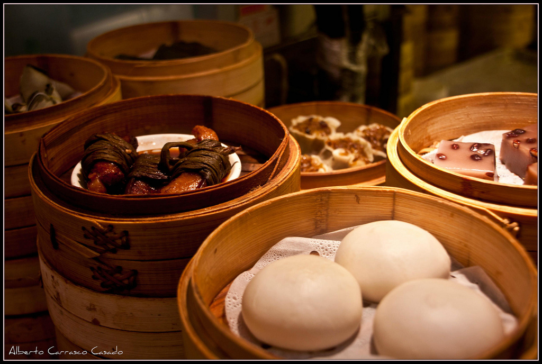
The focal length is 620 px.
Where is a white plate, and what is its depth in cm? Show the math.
Pixel: (157, 146)
Endpoints: (78, 163), (235, 153)
Apparent size = √((235 − 78)² + (163 − 153)²) = 157 px
Real size ≈ 11.7 cm
Distance from the camera = focal length × real size / apparent size = 620 × 11.7 / 157 = 46.2 cm
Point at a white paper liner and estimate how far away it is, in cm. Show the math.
Pixel: (368, 311)
Endpoints: (227, 296), (506, 302)
Apparent size = √((506 − 227)² + (302 − 296)²) = 279 px
Real size ≈ 14.8 cm
Distance from the camera = focal length × real size / apparent size = 620 × 14.8 / 279 = 32.9 cm
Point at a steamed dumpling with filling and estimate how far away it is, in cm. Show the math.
Pixel: (346, 151)
Endpoints: (322, 150), (371, 152)
Apparent size = √((371 − 322)² + (152 − 150)²) = 49 px
Real size ≈ 4.7 cm
Distance from the camera = focal length × real size / apparent size = 620 × 4.7 / 49 = 59.5 cm
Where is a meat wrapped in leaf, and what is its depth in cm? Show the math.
Pixel: (197, 163)
Endpoints: (162, 169), (239, 148)
Apparent size = √((239 − 162)² + (169 − 148)²) = 80 px
Real size ≈ 5.1 cm
Distance from the camera = focal length × real size / apparent size = 620 × 5.1 / 80 = 39.5 cm
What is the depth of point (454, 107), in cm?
44.2
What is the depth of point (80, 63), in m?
0.573
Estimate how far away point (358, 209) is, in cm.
36.1
